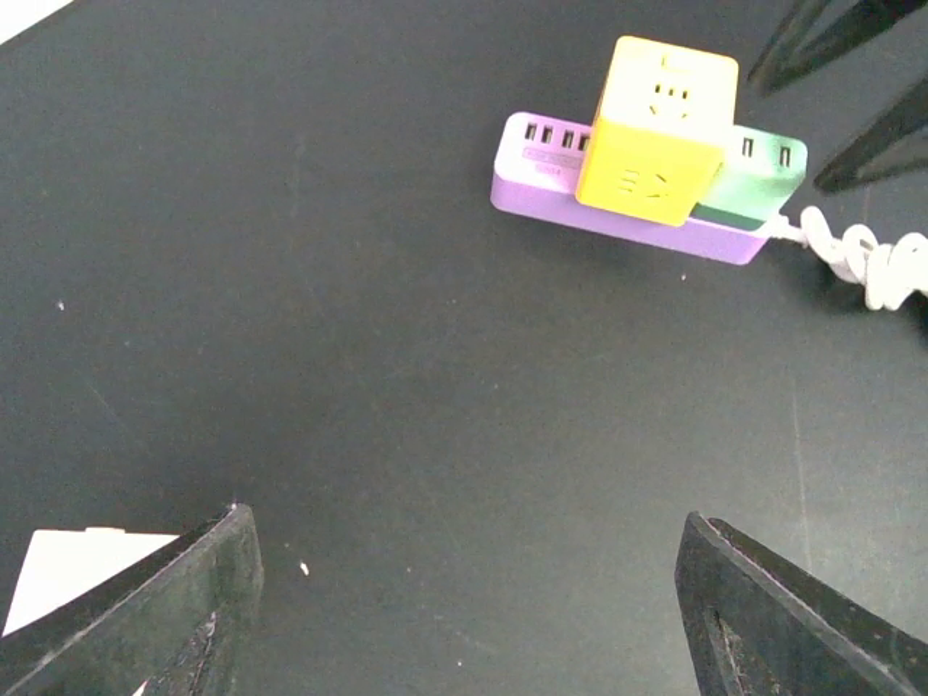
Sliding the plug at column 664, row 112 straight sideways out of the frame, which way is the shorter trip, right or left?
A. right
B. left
A
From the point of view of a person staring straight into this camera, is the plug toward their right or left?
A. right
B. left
B
